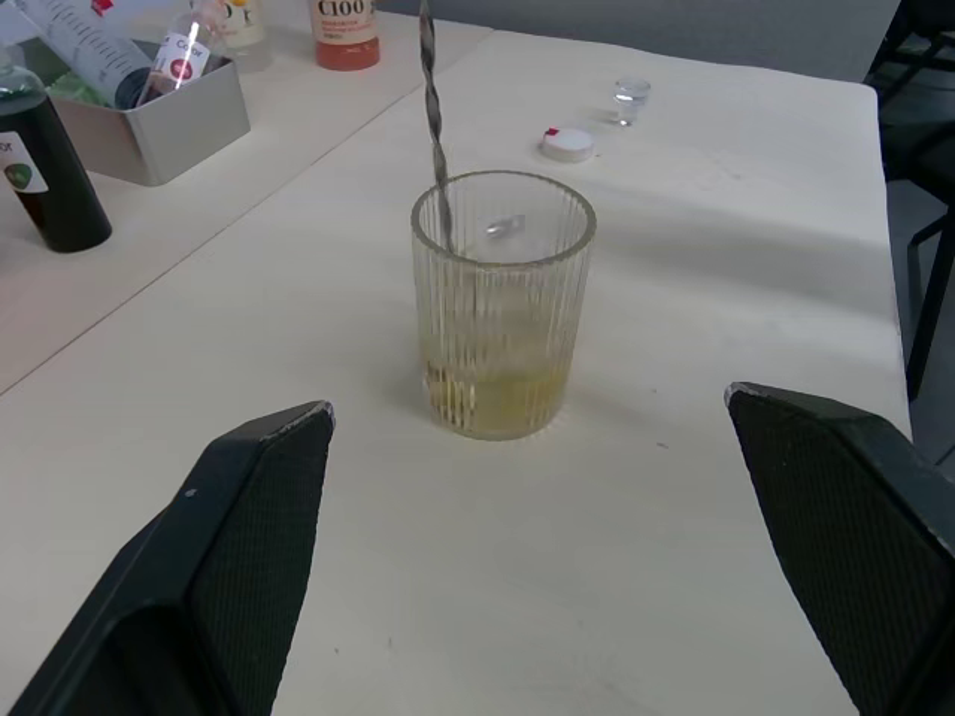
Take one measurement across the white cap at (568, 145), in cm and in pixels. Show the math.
True size: about 4.2 cm
Opposite edges: (539, 145), (594, 145)
Size in pixels = 594 - 539 = 55 px
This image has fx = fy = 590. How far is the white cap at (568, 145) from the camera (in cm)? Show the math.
Distance = focal length * true size / size in pixels = 590 * 4.2 / 55 = 45.1 cm
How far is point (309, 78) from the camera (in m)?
0.57
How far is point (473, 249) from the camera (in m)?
0.26
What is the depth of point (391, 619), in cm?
19.8
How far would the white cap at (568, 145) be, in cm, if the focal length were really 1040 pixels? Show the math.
Distance = focal length * true size / size in pixels = 1040 * 4.2 / 55 = 79.4 cm
